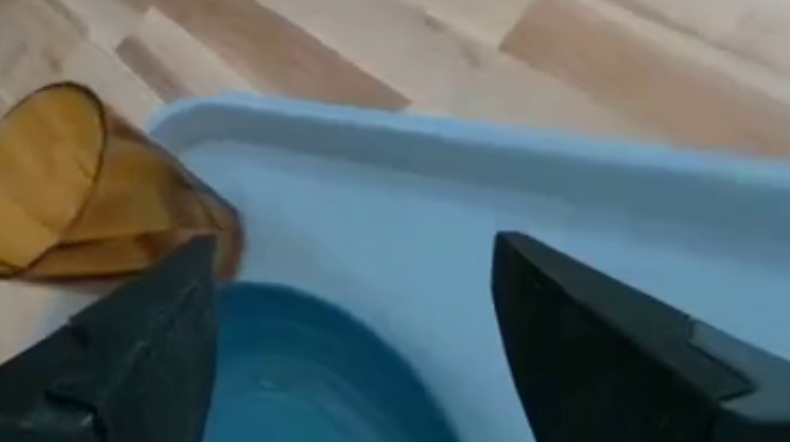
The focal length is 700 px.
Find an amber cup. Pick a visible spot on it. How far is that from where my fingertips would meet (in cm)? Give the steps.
Where the fingertips would meet: at (364, 262), depth ≈ 10.9 cm
Amber cup: at (83, 203), depth ≈ 26.8 cm
Ahead = object depth − fingertip depth = 26.8 − 10.9 = 15.9 cm
Right of the fingertips ≈ -9.2 cm
Down from the fingertips ≈ 0.5 cm
Total distance = √(ahead² + right² + down²) = √(15.9² + (-9.2)² + 0.5²) = 18.4 cm
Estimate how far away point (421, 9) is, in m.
0.38
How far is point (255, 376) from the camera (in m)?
0.33
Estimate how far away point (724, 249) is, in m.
0.25
